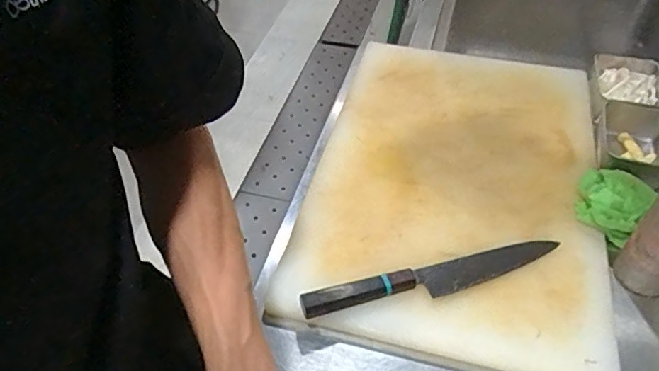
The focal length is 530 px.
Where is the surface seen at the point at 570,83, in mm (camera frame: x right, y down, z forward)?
(419, -178, 913)

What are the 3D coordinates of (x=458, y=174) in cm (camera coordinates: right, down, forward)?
(18.5, -1.6, 75.5)

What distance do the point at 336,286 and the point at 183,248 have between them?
0.758 ft

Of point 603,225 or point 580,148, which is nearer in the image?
point 603,225

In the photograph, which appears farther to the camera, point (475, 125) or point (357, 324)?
point (475, 125)

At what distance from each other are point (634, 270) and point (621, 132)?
291mm

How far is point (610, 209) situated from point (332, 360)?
391mm

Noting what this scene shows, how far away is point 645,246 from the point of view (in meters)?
0.61

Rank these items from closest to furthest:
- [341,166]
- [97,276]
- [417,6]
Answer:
[97,276] → [341,166] → [417,6]

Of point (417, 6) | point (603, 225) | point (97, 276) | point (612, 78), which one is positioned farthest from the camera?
point (417, 6)

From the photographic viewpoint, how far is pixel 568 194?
0.73 m

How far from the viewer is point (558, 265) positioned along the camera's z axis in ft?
2.12

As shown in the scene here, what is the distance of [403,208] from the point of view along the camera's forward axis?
0.71 metres

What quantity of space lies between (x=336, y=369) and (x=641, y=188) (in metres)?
0.46

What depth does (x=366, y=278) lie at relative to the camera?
624mm

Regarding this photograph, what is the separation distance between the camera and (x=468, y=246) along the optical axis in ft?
2.20

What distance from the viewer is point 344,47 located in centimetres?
233.3

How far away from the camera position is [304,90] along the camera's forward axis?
7.210 ft

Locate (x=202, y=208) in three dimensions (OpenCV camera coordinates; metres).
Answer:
(-0.106, 0.019, 0.439)

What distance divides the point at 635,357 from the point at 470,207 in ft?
0.84

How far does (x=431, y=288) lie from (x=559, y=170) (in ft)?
0.97

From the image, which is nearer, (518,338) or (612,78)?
(518,338)

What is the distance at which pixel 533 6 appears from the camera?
1253mm
